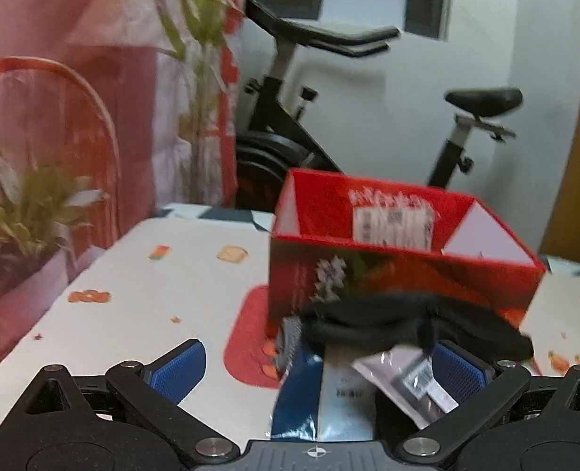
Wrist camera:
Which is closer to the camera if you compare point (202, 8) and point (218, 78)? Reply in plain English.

Closer: point (202, 8)

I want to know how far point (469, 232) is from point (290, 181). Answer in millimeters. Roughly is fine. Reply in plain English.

289 millimetres

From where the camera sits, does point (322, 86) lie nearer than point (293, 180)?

No.

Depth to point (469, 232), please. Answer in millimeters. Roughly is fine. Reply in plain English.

The camera is 504 millimetres from point (469, 232).

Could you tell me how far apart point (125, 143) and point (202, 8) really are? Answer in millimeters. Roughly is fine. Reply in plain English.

Looks like 352 millimetres.

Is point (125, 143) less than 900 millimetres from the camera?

Yes.

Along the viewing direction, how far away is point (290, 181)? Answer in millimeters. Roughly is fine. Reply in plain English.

The camera is 490 millimetres from point (290, 181).

